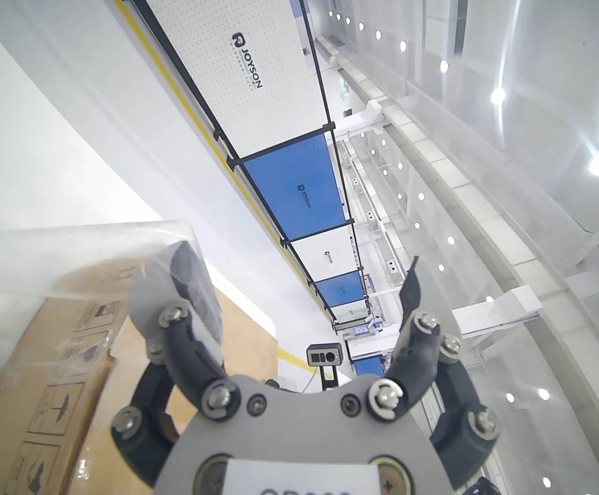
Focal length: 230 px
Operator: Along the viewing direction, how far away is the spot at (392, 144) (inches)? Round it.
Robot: Estimated at 373 in.
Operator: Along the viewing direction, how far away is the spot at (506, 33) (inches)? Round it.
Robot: Estimated at 178 in.
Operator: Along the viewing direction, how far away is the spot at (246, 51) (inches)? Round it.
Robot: Estimated at 67 in.
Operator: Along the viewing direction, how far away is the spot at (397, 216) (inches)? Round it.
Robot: Estimated at 375 in.
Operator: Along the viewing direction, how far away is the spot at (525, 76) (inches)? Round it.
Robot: Estimated at 179 in.
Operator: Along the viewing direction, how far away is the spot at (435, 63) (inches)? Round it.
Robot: Estimated at 269 in.
